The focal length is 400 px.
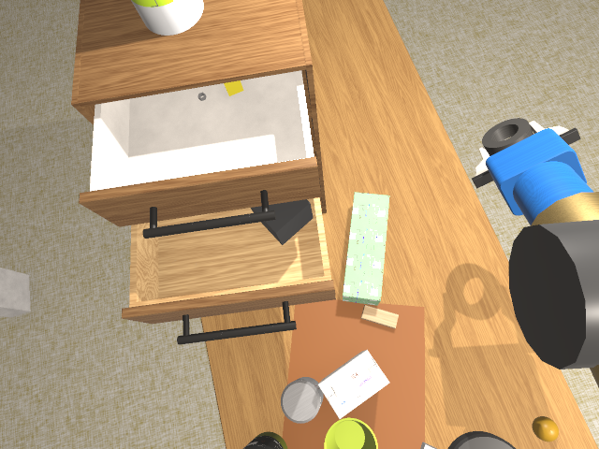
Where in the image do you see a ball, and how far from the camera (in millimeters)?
(545, 428), 676 millimeters

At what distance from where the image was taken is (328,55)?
3.333 feet

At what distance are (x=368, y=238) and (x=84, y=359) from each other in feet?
4.534

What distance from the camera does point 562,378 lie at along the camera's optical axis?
0.731 m

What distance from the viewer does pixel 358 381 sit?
2.006 ft

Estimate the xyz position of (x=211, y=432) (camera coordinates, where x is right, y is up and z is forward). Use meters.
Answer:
(-0.321, -0.765, 1.454)

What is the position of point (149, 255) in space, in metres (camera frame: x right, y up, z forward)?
(-0.207, -0.043, 0.546)

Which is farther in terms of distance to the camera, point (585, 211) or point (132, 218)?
point (132, 218)

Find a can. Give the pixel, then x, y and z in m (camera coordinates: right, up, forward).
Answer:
[301, 399], at (0.004, -0.288, 0.650)

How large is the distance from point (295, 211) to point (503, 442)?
0.552 metres

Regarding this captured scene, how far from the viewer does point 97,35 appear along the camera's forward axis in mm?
480

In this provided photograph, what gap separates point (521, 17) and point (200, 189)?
6.944ft

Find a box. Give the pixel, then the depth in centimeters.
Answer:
(366, 249), 76.9 centimeters

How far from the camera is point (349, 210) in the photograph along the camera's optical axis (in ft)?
2.874

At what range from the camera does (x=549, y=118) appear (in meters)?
1.720

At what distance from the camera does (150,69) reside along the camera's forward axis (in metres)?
0.455

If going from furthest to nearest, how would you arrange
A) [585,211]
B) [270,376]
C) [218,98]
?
[270,376], [218,98], [585,211]

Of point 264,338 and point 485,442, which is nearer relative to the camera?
point 485,442

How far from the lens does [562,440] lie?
2.298 ft

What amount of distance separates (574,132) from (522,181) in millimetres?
96
